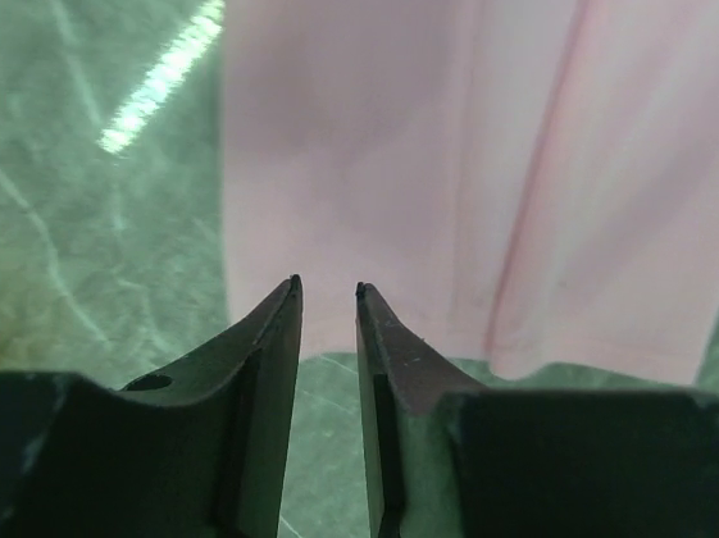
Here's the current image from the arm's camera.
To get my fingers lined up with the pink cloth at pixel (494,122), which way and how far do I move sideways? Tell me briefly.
It comes to 2.5 inches right.
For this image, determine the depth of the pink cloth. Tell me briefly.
It's roughly 8.1 inches from the lens.
